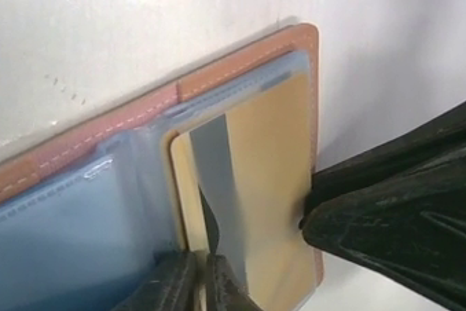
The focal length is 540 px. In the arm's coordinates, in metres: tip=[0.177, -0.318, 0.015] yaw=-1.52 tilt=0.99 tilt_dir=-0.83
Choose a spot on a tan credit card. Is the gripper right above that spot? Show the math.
Tan credit card: pixel (272, 168)
Where the gripper would land: (180, 251)
Offset right in the image ≈ 0.034 m
Offset up in the image ≈ 0.018 m
Image right, in the arm's axes = (cos(yaw), sin(yaw)) = (cos(-1.52), sin(-1.52)) = (0.051, -0.999)
Image up, in the arm's axes = (-sin(yaw), cos(yaw)) = (0.999, 0.051)
Move = offset right × image right + offset up × image up = 0.034 × (0.051, -0.999) + 0.018 × (0.999, 0.051) = (0.020, -0.033) m
Goal = tip + move = (0.177, -0.318) + (0.020, -0.033) = (0.197, -0.351) m
Distance to move = √(0.020² + (-0.033)²) = 0.039 m
Lined up (within 0.02 m)? 0.039 ≥ 0.02, so no
